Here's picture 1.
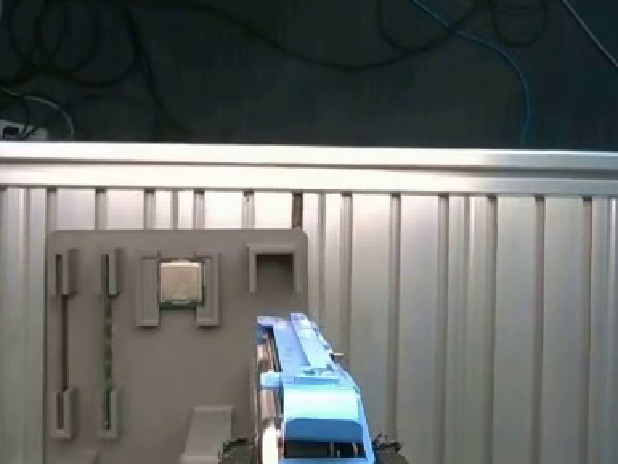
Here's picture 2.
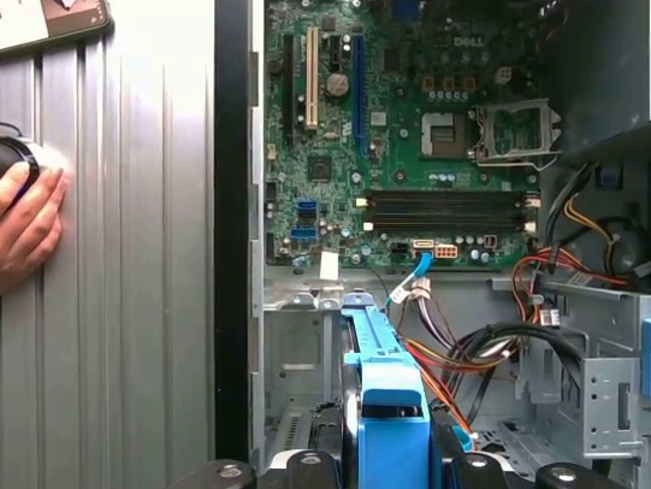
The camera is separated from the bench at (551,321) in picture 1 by 21 inches.
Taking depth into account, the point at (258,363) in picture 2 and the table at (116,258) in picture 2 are 9 inches apart.
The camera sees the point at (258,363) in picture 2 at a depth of 11 inches.
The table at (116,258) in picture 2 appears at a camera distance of 18 inches.
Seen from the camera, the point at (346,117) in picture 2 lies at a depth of 17 inches.
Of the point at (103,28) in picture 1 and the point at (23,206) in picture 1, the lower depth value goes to the point at (23,206) in picture 1.
